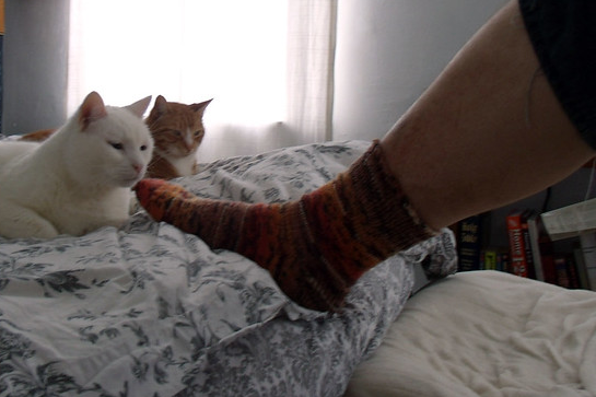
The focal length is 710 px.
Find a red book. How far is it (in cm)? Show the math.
Position in the image: (517, 244)
Endpoints: (514, 212), (519, 275)
Size in pixels = sqrt((519 - 514)^2 + (275 - 212)^2) = 63 px
Real size: about 17.5 cm
Depth = focal length * real size / size in pixels = 710 * 17.5 / 63 = 197.2 cm
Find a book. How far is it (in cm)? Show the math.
Position in the image: (541, 250)
Endpoints: (532, 212), (550, 282)
Size in pixels = sqrt((550 - 532)^2 + (282 - 212)^2) = 72 px
Real size: about 20.0 cm
Depth = focal length * real size / size in pixels = 710 * 20.0 / 72 = 197.2 cm
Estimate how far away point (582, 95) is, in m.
0.90
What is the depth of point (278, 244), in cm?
110.8
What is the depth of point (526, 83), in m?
0.93
